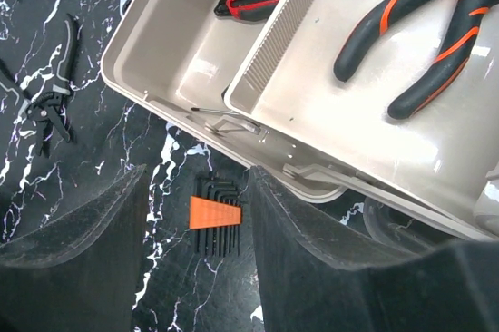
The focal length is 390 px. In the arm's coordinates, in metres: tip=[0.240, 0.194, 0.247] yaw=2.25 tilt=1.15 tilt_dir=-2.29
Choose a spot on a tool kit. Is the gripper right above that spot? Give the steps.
Tool kit: at (148, 60)
Spot straight below the gripper: (280, 200)
Error right in the image ~ -0.103 m
Error up in the image ~ 0.126 m
Image right, in the arm's axes = (cos(yaw), sin(yaw)) = (cos(2.25), sin(2.25)) = (-0.628, 0.778)
Image up, in the arm's axes = (-sin(yaw), cos(yaw)) = (-0.778, -0.628)
Move = error right * image right + error up * image up = -0.103 * (-0.628, 0.778) + 0.126 * (-0.778, -0.628) = (-0.033, -0.159) m
Target = tip + move = (0.240, 0.194) + (-0.033, -0.159) = (0.207, 0.035) m
Distance to move = sqrt((-0.033)**2 + (-0.159)**2) = 0.162 m
Lined up (within 0.02 m)? 0.162 >= 0.02, so no
